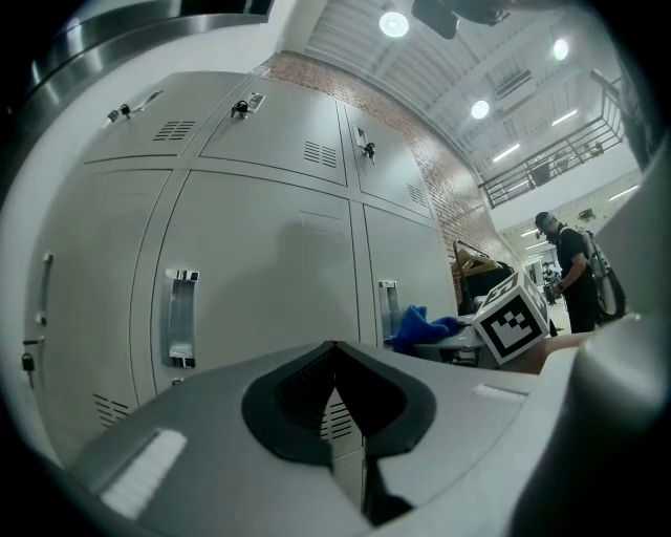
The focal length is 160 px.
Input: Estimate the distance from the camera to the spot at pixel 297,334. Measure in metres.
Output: 0.181 m.
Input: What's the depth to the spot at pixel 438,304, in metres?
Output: 0.319 m.
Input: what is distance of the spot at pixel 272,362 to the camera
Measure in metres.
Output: 0.074 m.
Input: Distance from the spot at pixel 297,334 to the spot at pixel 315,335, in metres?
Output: 0.023 m.
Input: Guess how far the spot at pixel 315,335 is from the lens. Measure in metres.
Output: 0.190 m.
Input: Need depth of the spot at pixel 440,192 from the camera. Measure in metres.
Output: 2.038 m.
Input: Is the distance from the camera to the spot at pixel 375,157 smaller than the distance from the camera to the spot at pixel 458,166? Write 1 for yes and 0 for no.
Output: 1
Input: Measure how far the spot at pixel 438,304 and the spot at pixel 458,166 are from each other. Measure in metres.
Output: 4.920 m.
